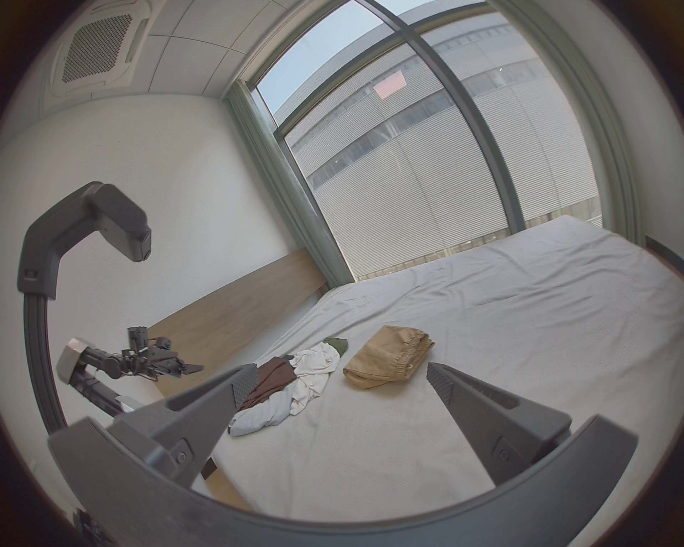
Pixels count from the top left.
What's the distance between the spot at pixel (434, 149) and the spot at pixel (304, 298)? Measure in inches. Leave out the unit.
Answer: 59.4
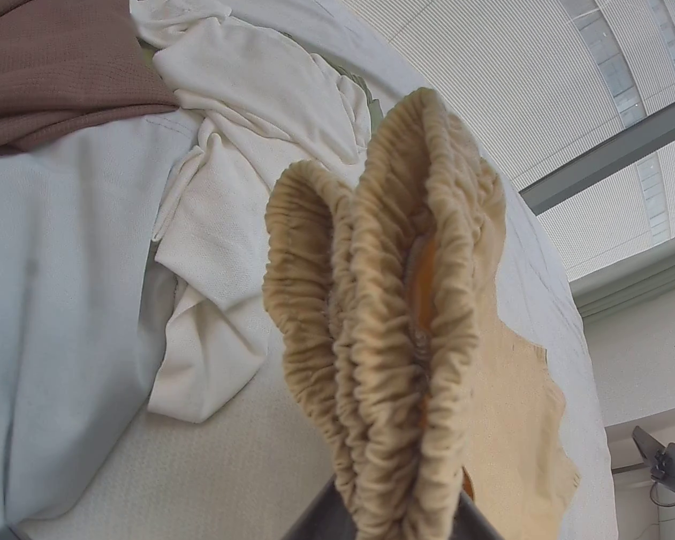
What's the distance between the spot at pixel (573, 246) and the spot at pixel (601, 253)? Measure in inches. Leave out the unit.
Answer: 8.7
